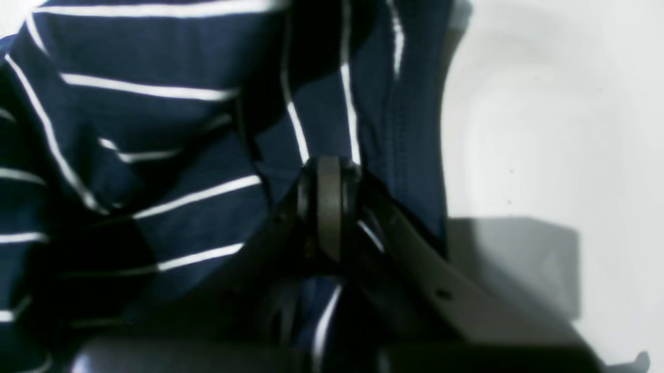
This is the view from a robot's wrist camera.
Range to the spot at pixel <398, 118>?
12.6 cm, roughly.
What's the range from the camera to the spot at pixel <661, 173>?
It's roughly 11.8 cm from the lens.
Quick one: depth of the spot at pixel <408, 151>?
About 12.5 cm.
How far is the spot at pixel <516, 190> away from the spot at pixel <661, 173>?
That's roughly 5.6 cm.
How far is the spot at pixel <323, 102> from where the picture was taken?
About 13.4 cm from the camera.
